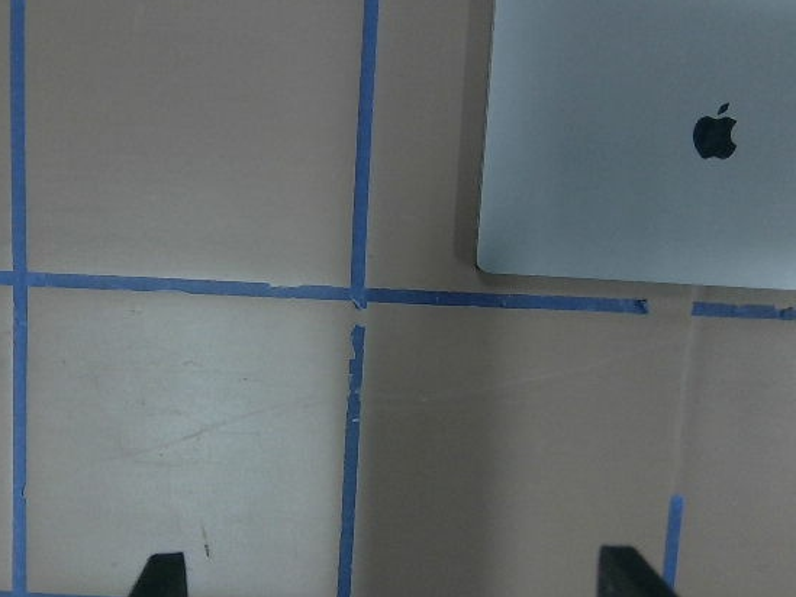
would 30 inches of forward travel leave the gripper short of the notebook at (637, 118)
no
Give the lateral move that would center the gripper on the notebook at (637, 118). (in inches) Round it. Digits only. Use signs: + is right.
7
How far is the notebook at (637, 118) displaced vertically from the end effector's aim, in the end effector frame? (in inches) Round it. Digits only. Count up as positive.
6
